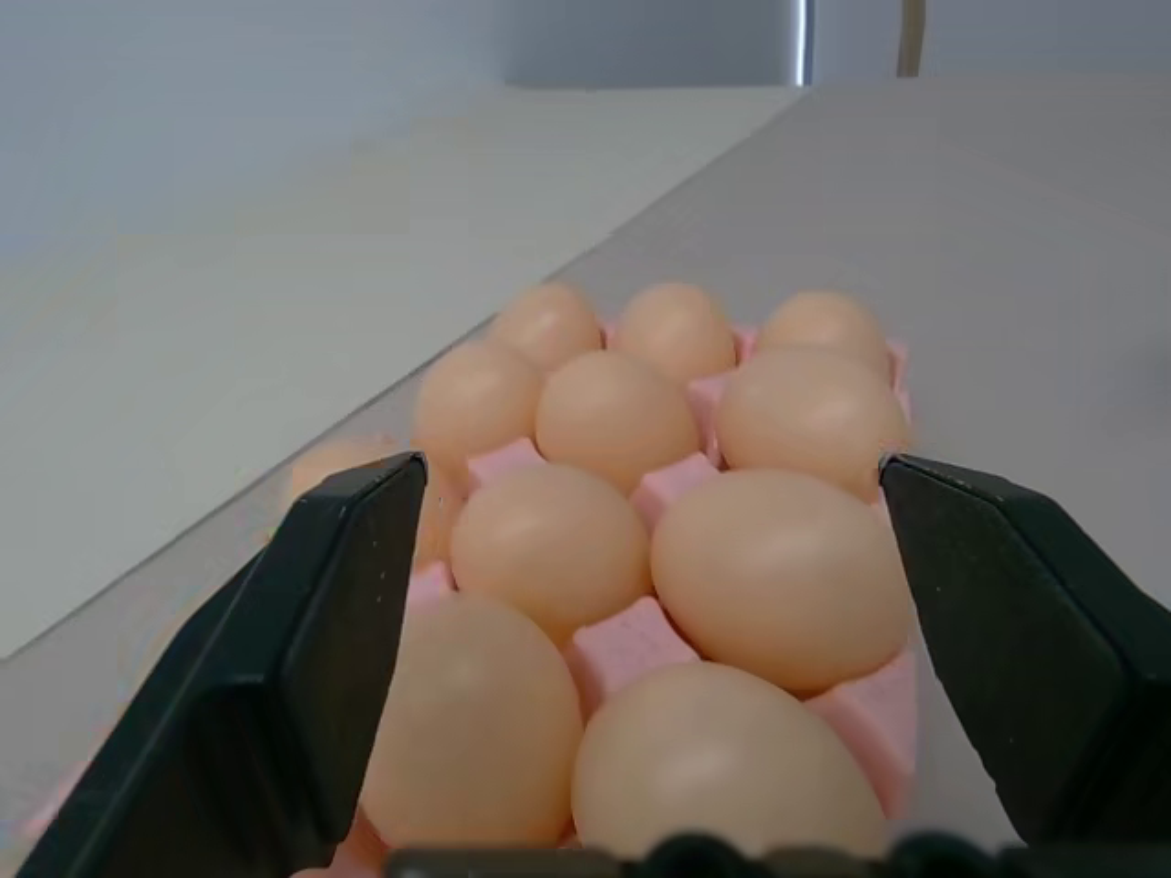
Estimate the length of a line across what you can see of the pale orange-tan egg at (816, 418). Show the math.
True span ≈ 4.2 cm
Edges: (723, 394), (909, 442)
Span in pixels = sqrt((909 - 723)^2 + (442 - 394)^2) = 192 px
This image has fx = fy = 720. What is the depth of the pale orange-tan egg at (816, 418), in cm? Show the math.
Distance from the camera = focal length * true span / span in pixels = 720 * 4.2 / 192 = 15.8 cm
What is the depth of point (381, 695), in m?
0.085
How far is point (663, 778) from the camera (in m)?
0.095
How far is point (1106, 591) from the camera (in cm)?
6.6
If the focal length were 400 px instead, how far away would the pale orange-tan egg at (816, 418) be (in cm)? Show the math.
Distance from the camera = focal length * true span / span in pixels = 400 * 4.2 / 192 = 8.8 cm
